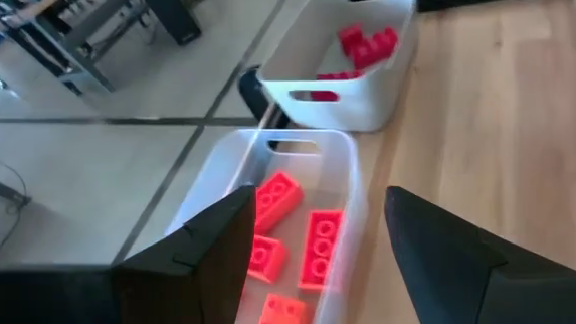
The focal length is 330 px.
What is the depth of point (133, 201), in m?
1.776
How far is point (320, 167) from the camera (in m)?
0.348
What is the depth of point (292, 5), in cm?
263.6
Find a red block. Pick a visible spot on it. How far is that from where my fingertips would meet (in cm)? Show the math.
Where the fingertips would meet: at (326, 202), depth ≈ 11.0 cm
Red block: at (325, 219), depth ≈ 28.2 cm
Ahead = object depth - fingertip depth = 28.2 - 11.0 = 17.2 cm
Right of the fingertips ≈ 1.5 cm
Down from the fingertips ≈ 4.5 cm
Straight-line distance = √(ahead² + right² + down²) = √(17.2² + 1.5² + 4.5²) = 17.8 cm
